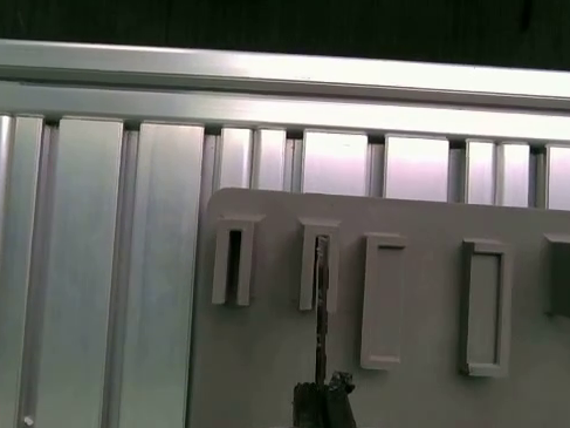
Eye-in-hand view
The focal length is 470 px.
In camera coordinates, the spot at x=71, y=253 has a depth of 21.8 centimetres.
Straight-line distance, the spot at x=304, y=391 to the spot at x=269, y=399: 5.9 centimetres.
The z-distance from the camera to the spot at x=81, y=339 is 21.7 centimetres.
The z-distance from the camera to the spot at x=269, y=399 is 21.3 centimetres.
Of the spot at x=196, y=228 and the spot at x=304, y=391, the one nearer the lens is the spot at x=304, y=391.
Along the camera's viewing axis, the spot at x=505, y=294 is 20.3 centimetres out.
